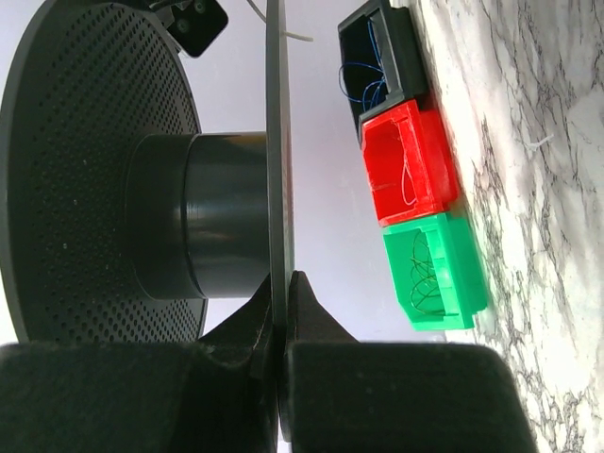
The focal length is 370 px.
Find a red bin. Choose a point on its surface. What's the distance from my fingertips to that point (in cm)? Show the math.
Where the fingertips would meet: pixel (288, 278), depth ≈ 14.9 cm
Red bin: pixel (410, 165), depth ≈ 39.5 cm
Forward = object depth - fingertip depth = 39.5 - 14.9 = 24.6 cm
Right of the fingertips ≈ 11.9 cm
Down from the fingertips ≈ -8.9 cm
Total distance = √(forward² + right² + down²) = √(24.6² + 11.9² + (-8.9)²) = 28.7 cm
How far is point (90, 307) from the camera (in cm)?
11.8
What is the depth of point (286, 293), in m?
0.102
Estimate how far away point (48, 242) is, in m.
0.099
